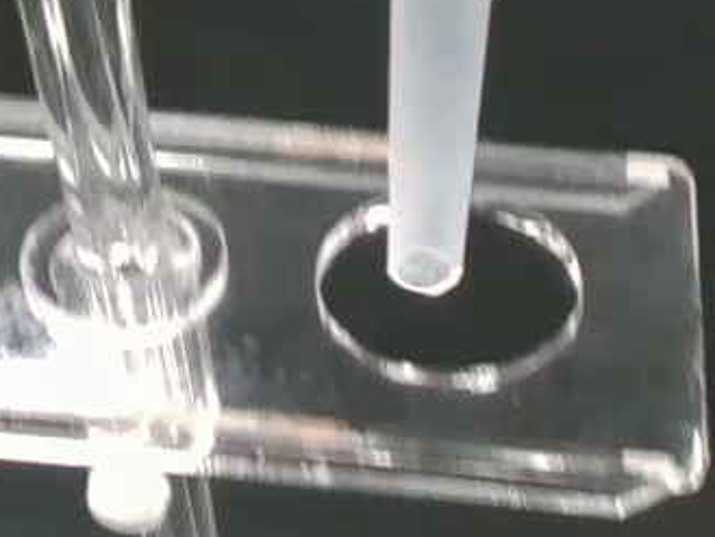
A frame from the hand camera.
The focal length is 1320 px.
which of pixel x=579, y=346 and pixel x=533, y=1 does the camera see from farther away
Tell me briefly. Between pixel x=579, y=346 and pixel x=533, y=1, the one lying at greater depth is pixel x=533, y=1.
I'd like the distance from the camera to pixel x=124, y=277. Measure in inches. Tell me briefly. Along the camera's viewing axis, pixel x=124, y=277 is 8.9 in out.
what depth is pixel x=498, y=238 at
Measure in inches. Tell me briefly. The z-distance from the camera to pixel x=498, y=238 is 9.4 in.
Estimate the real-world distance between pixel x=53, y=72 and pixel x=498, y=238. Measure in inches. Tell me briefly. distance from pixel x=53, y=72 to pixel x=498, y=238 is roughly 3.2 in
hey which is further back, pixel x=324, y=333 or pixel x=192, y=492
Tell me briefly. Between pixel x=324, y=333 and pixel x=192, y=492, the more distant from the lens is pixel x=192, y=492.
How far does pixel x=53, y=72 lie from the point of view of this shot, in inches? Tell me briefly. From the viewpoint of this photo, pixel x=53, y=72 is 8.1 in away.
